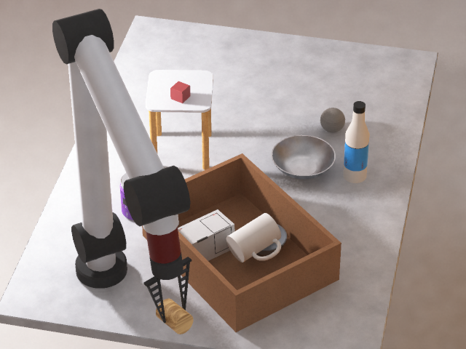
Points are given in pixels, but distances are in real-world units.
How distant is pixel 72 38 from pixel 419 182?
1.970m

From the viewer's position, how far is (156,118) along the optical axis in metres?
3.895

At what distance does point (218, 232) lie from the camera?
3527mm

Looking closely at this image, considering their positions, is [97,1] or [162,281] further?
[97,1]

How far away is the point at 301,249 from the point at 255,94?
633mm

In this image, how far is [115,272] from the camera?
348.9 centimetres

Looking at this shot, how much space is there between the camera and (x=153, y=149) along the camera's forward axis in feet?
9.558

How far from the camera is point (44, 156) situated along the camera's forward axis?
15.912 ft

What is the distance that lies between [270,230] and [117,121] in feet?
2.269

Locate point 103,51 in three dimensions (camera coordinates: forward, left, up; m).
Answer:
(3.028, 0.265, 0.251)

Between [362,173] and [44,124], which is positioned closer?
[362,173]

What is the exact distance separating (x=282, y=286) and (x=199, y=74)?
2.253 ft

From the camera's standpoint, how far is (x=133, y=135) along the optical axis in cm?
290.9

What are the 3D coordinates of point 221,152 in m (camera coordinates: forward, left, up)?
(3.881, 0.030, 0.058)

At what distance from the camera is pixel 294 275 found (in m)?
3.400

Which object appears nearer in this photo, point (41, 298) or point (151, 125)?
point (41, 298)

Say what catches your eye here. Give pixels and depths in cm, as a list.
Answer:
- cube [180,91]: 369.0 cm
- bowl [303,156]: 385.9 cm

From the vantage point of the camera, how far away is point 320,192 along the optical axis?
3758 millimetres
